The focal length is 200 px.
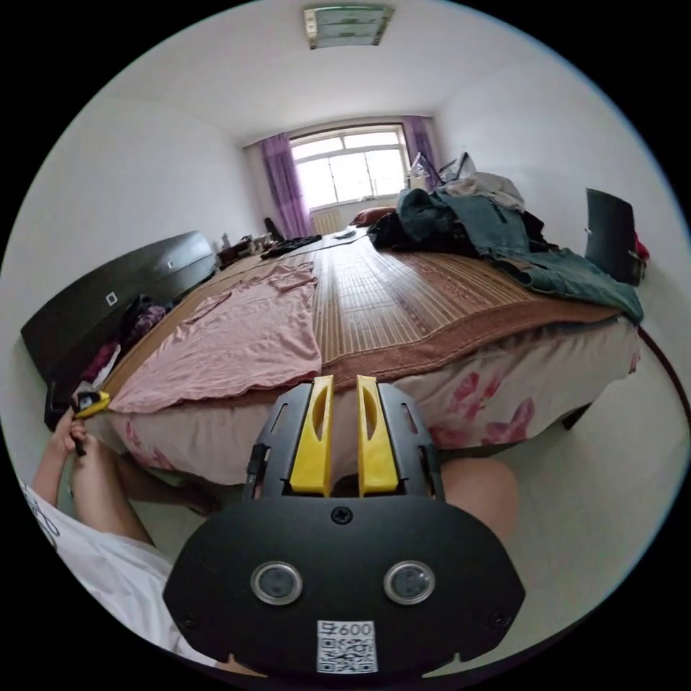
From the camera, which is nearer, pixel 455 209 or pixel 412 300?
pixel 412 300

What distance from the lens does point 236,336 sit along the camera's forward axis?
92.0cm

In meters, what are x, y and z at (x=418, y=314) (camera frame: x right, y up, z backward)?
(0.279, 0.154, -0.699)

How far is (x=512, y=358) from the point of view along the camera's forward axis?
0.478 m

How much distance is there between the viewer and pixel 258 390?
0.620 meters

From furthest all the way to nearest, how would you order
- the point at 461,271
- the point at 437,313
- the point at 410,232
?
the point at 410,232 → the point at 461,271 → the point at 437,313

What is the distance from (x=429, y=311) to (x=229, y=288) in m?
1.787

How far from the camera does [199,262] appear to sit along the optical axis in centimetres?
309.1

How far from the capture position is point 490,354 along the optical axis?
49.4 centimetres

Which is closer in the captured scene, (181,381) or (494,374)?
(494,374)

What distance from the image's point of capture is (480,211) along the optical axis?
941 millimetres

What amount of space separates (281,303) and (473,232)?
1.273m

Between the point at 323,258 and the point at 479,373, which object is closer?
the point at 479,373

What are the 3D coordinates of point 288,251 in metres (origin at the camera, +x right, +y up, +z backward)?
(-0.722, 1.441, -2.531)

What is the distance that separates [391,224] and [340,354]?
1.425 m

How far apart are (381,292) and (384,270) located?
1.060ft

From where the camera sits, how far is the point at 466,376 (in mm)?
504

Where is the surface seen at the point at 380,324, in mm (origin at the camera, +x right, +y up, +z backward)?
(140, 117, -720)

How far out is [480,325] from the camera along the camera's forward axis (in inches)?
20.46

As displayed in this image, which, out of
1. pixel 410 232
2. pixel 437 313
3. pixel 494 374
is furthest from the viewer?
pixel 410 232

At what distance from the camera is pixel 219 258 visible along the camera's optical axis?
402.0cm

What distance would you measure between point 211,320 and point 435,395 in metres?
1.337

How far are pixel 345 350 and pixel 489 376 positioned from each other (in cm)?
44.9
